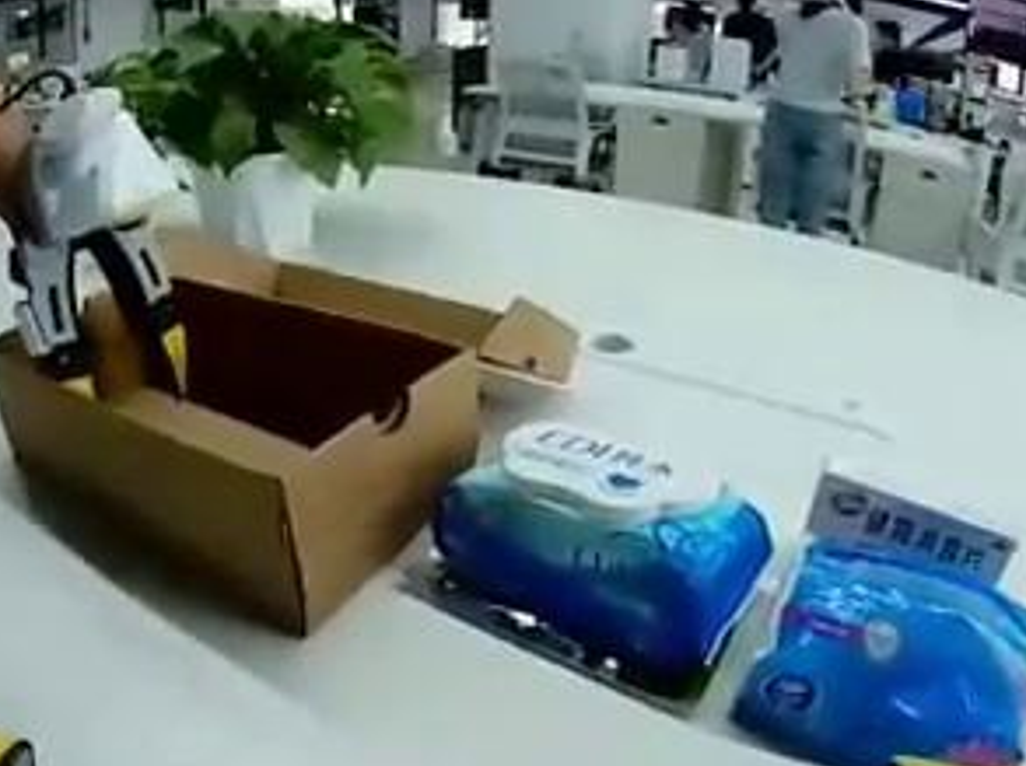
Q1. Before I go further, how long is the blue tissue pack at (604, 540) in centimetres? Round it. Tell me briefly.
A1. Around 14 centimetres, longest side.

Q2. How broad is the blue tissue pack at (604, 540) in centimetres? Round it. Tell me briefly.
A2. Somewhere near 9 centimetres.

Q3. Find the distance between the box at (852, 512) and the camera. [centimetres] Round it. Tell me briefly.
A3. Close to 34 centimetres.

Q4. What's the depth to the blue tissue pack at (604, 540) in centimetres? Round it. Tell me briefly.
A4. About 31 centimetres from the camera.

